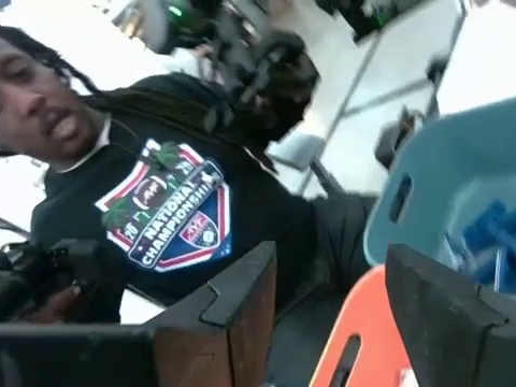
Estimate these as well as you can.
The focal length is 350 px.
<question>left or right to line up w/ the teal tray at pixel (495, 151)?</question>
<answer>Right.</answer>
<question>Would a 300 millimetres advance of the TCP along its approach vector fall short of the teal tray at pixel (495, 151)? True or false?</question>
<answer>False.</answer>
